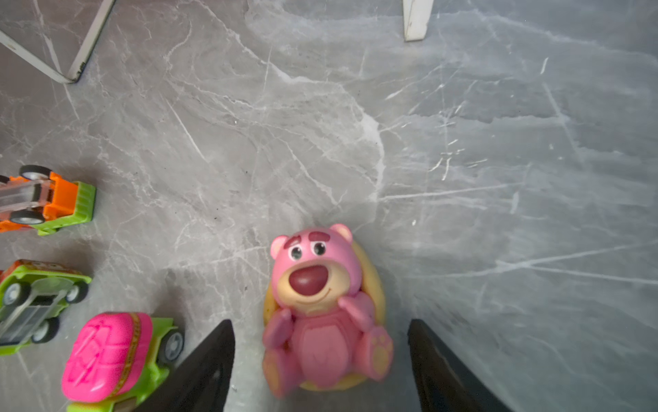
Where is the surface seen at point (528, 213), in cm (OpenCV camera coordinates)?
(10.1, 0.6, 11.2)

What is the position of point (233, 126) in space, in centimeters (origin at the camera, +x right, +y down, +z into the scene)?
(-6.0, -4.6, 15.7)

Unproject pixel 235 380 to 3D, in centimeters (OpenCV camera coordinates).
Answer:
(-4.1, 8.2, 11.1)

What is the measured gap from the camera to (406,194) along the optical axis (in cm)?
12.4

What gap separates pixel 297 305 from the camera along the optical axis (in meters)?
0.08

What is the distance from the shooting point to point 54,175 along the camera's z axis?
0.14 metres

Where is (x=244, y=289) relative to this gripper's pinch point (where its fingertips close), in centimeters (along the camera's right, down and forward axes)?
(-4.0, -0.5, 2.9)

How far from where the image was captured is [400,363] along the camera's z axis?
10.2 centimetres

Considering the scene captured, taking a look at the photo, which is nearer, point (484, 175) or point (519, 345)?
point (519, 345)

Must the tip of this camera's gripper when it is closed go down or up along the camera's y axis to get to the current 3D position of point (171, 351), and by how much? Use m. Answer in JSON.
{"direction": "down", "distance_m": 0.020}

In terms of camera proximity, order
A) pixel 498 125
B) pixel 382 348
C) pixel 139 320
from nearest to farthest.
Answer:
pixel 382 348 < pixel 139 320 < pixel 498 125

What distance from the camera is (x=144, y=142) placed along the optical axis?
166 mm

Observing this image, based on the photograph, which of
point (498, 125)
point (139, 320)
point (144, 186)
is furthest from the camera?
point (144, 186)

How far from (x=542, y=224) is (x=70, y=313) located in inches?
10.20

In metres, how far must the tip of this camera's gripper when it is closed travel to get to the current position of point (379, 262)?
0.04

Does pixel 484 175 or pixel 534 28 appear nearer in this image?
pixel 484 175

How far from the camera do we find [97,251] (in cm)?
14.5

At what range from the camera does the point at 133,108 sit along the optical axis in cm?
17.8

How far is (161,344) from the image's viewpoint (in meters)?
0.11

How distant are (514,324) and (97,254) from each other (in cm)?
22.8

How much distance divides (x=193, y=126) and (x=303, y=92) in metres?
0.08

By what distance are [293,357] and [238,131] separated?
0.424ft

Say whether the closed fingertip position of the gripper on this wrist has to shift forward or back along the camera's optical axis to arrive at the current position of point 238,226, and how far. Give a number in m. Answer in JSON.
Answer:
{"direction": "forward", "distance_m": 0.040}

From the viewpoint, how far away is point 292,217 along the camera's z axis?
131 mm

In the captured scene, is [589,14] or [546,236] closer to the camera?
[546,236]

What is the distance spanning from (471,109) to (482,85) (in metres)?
0.02

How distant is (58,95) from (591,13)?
1.294ft
